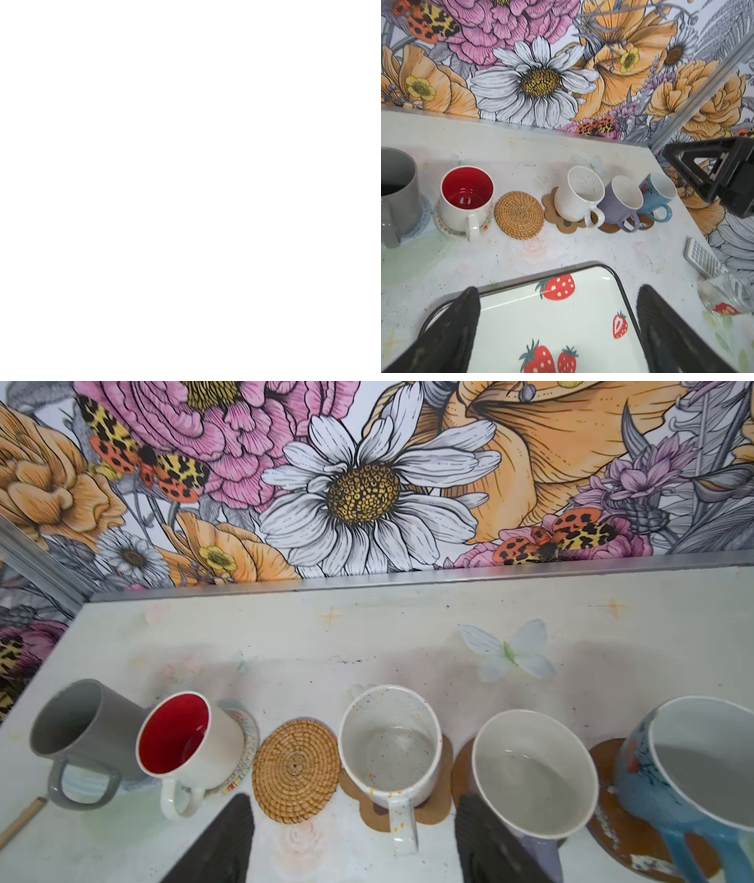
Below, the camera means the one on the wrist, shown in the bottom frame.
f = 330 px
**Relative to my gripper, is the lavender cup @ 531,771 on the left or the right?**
Right

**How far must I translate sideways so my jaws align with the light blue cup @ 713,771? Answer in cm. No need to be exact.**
29 centimeters to the right

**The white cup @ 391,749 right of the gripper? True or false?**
True

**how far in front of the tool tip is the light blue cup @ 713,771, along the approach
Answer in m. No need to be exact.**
Roughly 0.12 meters

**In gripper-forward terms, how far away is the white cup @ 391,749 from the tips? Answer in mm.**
Roughly 201 millimeters

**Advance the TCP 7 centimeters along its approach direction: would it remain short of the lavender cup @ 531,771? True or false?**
True

